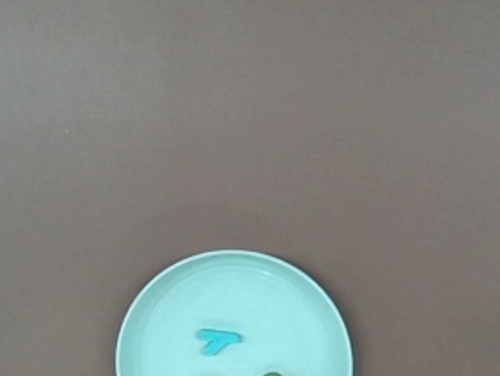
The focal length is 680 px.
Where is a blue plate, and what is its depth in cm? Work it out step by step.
Position in the image: (235, 355)
Opposite edges: (116, 363), (352, 363)
Size in the image = 352 - 116 = 236 px
True size ≈ 19.9 cm
Distance = focal length * true size / size in the image = 680 * 19.9 / 236 = 57.3 cm
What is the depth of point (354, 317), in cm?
58.0
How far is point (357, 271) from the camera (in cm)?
57.4
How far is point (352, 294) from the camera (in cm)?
57.8
